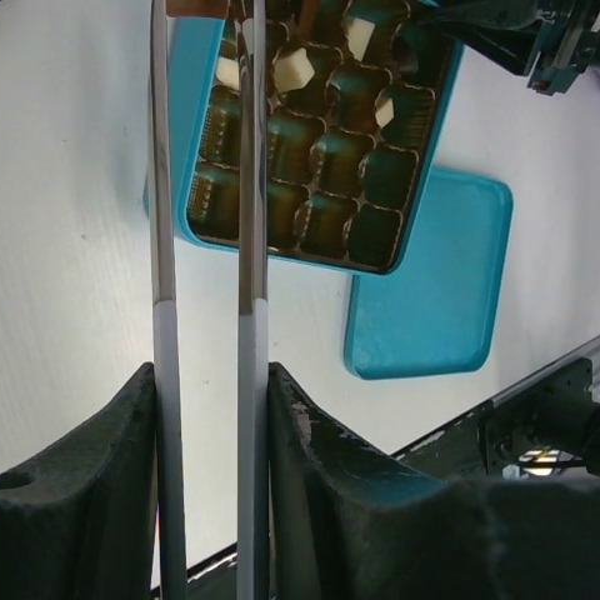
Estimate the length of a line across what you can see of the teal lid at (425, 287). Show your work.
Real size ≈ 18.9 cm
Opposite edges: (411, 376), (444, 170)
Apparent size = √((444 - 411)² + (376 - 170)²) = 209 px
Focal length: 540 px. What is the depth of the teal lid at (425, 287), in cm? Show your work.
Distance = focal length · real size / apparent size = 540 · 18.9 / 209 = 48.8 cm
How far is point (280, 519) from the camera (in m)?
0.090
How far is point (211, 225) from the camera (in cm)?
32.5
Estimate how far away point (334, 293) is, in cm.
44.2
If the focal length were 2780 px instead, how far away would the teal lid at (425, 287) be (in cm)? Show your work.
Distance = focal length · real size / apparent size = 2780 · 18.9 / 209 = 251.4 cm
